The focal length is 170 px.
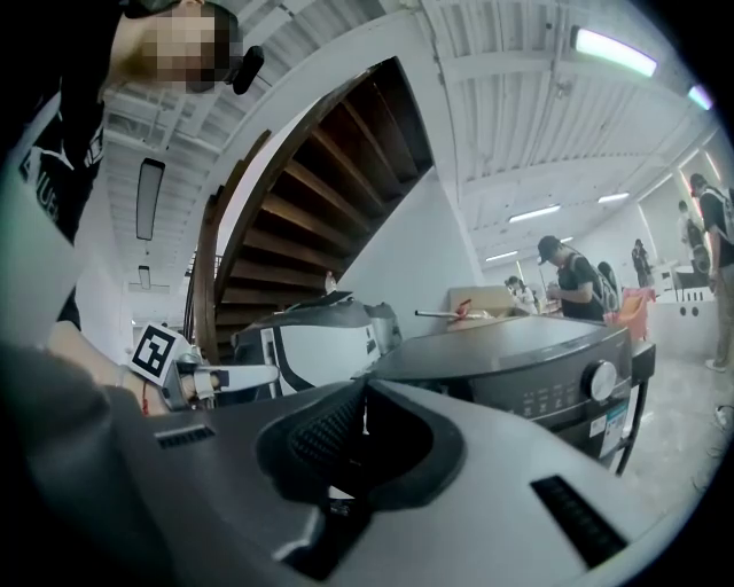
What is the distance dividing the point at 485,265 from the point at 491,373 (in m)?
4.986

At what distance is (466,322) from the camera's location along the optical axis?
3.099 feet

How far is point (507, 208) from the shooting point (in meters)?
2.703

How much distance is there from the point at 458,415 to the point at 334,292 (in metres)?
0.744

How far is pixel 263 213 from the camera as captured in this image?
3.255 ft

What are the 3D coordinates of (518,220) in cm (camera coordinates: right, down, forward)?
(297.1, -149.6, 264.2)

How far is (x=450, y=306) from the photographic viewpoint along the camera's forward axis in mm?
1505

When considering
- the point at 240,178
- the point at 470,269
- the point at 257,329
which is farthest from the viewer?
the point at 470,269

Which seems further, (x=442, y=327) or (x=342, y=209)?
(x=442, y=327)

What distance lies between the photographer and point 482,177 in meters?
1.935

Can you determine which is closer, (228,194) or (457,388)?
(457,388)

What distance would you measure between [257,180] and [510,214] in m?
4.123

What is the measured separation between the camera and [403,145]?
4.045ft

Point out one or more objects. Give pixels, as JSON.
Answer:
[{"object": "washing machine", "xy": [551, 368]}]

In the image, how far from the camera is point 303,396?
0.257 feet

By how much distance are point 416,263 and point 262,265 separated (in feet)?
4.807

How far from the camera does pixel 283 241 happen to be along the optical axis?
131.4 centimetres

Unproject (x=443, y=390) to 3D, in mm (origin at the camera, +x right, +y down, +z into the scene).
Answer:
(123, 159, 255)
